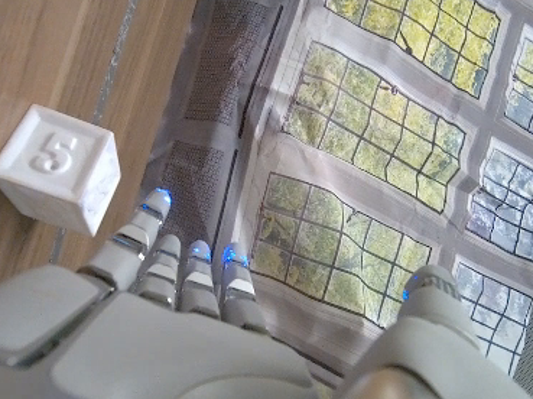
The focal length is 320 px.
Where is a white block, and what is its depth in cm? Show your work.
Pixel: (54, 171)
Opposite edges: (37, 219), (75, 119)
Span in the image = √((75 − 37)² + (219 − 119)²) = 107 px
Physical span ≈ 6.9 cm
Distance from the camera = focal length × physical span ÷ span in the image = 320 × 6.9 ÷ 107 = 20.6 cm
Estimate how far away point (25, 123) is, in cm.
20.2
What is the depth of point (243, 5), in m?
0.556
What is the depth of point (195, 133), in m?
0.552
